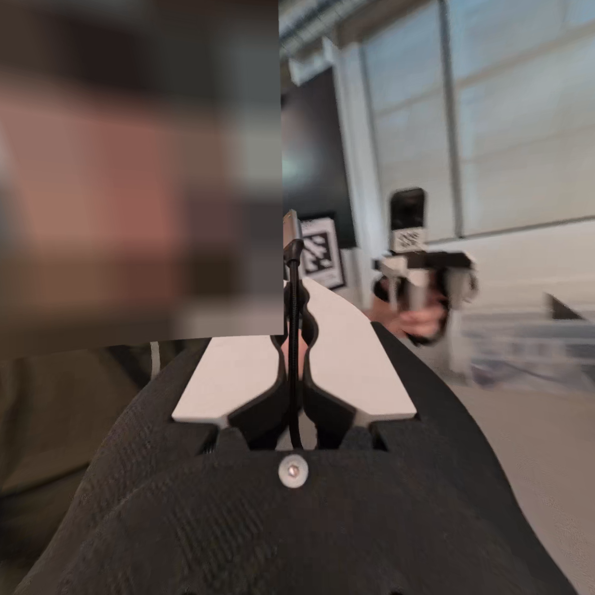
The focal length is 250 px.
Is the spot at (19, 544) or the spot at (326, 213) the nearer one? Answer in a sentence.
Depth-wise, of the spot at (19, 544) and the spot at (326, 213), the nearer is the spot at (19, 544).

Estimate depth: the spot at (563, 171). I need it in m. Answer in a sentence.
The distance between the lens and the spot at (563, 171) is 2.05 meters.

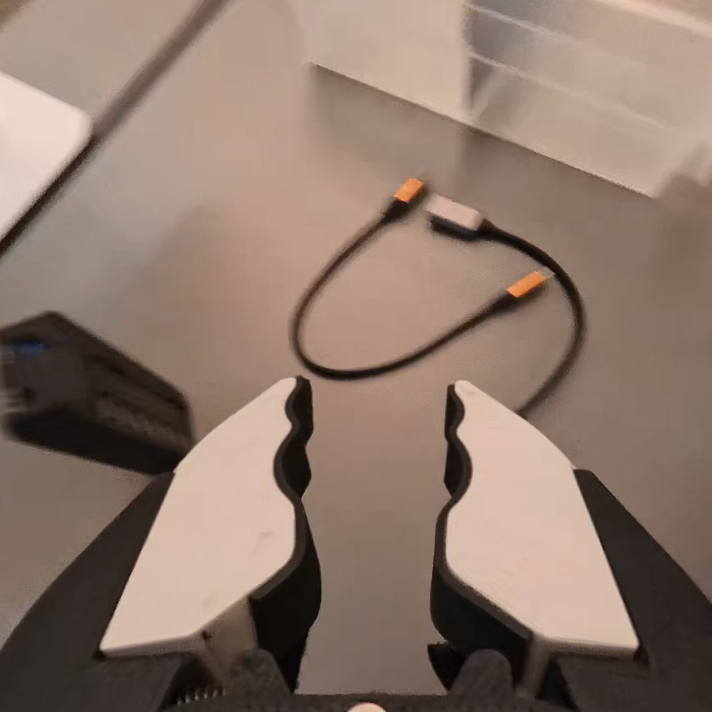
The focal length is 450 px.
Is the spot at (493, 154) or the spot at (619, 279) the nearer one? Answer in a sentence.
Depth-wise, of the spot at (493, 154) and the spot at (619, 279), the nearer is the spot at (619, 279).

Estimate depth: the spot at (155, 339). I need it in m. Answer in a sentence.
The distance between the lens and the spot at (155, 339) is 0.31 meters.

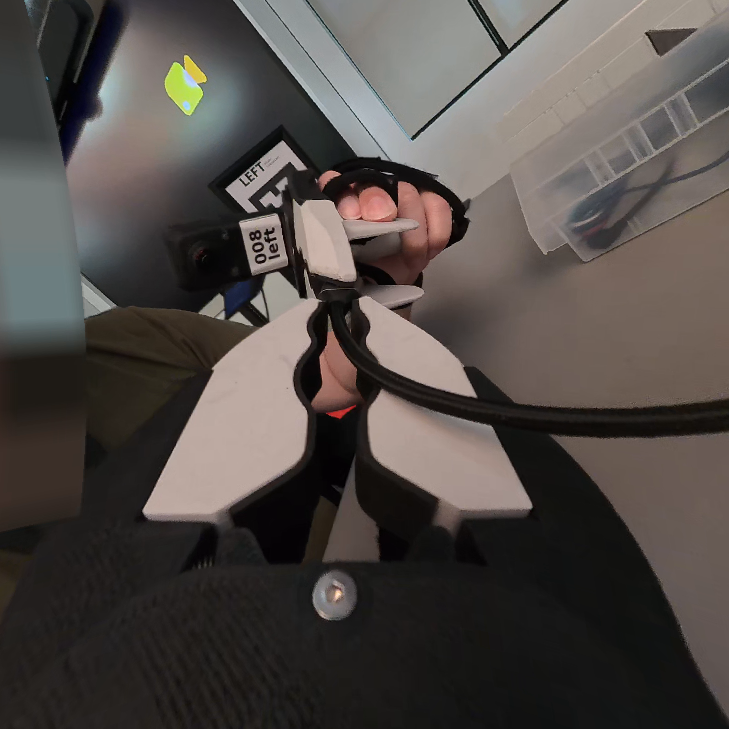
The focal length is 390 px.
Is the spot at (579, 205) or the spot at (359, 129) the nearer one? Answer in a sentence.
Depth-wise, of the spot at (579, 205) and the spot at (359, 129), the nearer is the spot at (579, 205).

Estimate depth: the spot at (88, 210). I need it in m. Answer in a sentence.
The distance between the lens and the spot at (88, 210) is 1.71 meters.

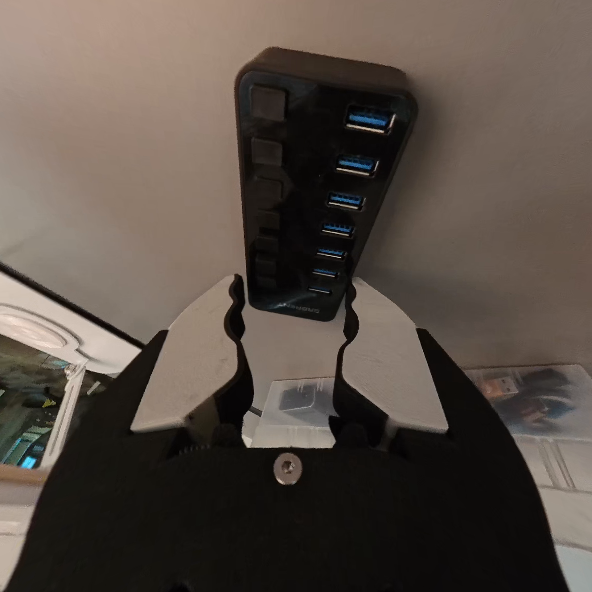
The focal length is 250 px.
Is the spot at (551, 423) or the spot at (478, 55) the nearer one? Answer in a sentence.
Depth-wise, of the spot at (551, 423) and the spot at (478, 55), the nearer is the spot at (478, 55).

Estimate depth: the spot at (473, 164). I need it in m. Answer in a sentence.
The distance between the lens and the spot at (473, 164) is 0.09 meters.

